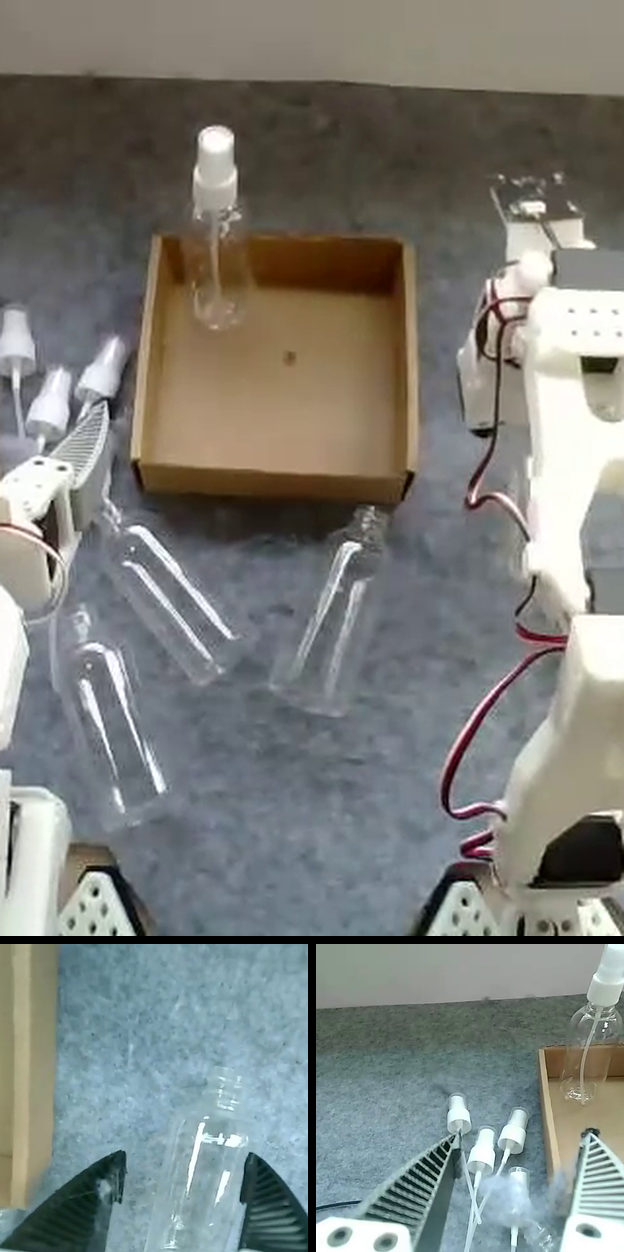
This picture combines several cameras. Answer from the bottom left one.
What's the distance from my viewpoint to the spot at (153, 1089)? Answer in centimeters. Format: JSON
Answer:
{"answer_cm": 15.5}
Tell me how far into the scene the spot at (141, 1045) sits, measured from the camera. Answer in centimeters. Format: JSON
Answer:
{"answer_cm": 15.0}
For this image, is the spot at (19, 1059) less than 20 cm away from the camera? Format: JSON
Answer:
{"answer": true}
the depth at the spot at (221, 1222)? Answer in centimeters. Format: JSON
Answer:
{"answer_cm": 17.6}
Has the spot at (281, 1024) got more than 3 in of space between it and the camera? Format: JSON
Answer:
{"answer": true}
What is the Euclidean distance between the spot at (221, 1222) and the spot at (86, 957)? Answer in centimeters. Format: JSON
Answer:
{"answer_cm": 15.2}
